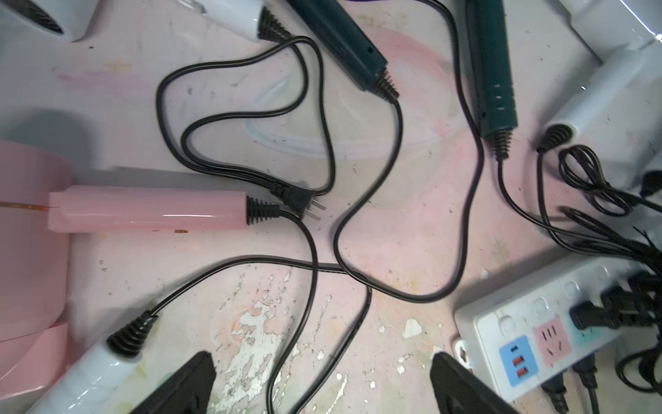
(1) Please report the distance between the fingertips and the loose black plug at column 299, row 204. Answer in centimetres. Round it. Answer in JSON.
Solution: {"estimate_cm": 14}
